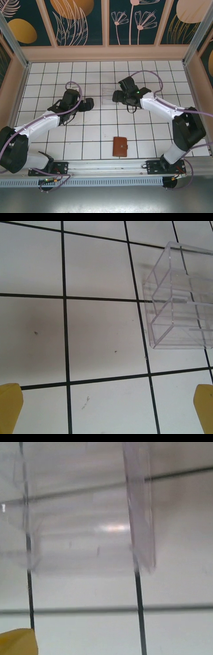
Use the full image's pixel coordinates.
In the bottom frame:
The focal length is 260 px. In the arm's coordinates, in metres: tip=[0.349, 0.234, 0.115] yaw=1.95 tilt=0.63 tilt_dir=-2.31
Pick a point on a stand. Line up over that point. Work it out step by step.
Stand: pixel (69, 498)
Spot straight below the gripper: (175, 604)
Gap right in the picture ≈ -0.086 m
Gap up in the picture ≈ 0.088 m
Picture right, in the arm's axes = (cos(yaw), sin(yaw)) = (cos(1.95), sin(1.95)) = (-0.370, 0.929)
Picture up, in the arm's axes = (-sin(yaw), cos(yaw)) = (-0.929, -0.370)
Move = gap right · picture right + gap up · picture up = -0.086 · (-0.370, 0.929) + 0.088 · (-0.929, -0.370) = (-0.050, -0.112) m
Target = tip + move = (0.349, 0.234) + (-0.050, -0.112) = (0.299, 0.122) m
Length of the move = √((-0.050)² + (-0.112)²) = 0.123 m
Lined up before moving (within 0.02 m)? 0.123 ≥ 0.02, so no
